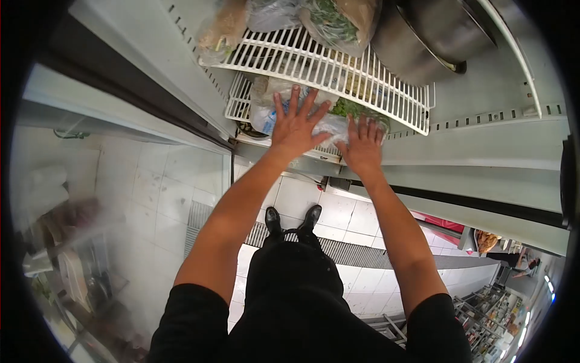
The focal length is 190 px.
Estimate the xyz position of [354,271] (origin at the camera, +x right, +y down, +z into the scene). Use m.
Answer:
(0.561, 0.820, 1.482)

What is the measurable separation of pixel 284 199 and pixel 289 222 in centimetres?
17.1

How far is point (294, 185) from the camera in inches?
52.19

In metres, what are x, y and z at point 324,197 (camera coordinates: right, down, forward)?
(0.234, 0.114, 1.375)

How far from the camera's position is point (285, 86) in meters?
0.36

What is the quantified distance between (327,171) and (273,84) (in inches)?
23.44

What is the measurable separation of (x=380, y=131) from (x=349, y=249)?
126.6cm

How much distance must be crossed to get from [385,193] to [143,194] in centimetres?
166.4

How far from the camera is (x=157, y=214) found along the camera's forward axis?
1210 millimetres

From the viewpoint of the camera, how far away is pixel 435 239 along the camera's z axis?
1.67 meters

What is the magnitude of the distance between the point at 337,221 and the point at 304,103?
116.6 centimetres

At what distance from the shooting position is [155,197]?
3.920 feet

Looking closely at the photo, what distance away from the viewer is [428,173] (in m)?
0.38

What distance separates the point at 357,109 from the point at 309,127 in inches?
5.82

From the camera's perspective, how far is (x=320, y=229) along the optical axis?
1.36 m

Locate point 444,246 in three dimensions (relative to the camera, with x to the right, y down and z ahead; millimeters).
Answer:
(1980, 847, 1696)

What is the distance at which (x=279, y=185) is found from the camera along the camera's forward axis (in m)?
1.32

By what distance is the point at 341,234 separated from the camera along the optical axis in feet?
4.66
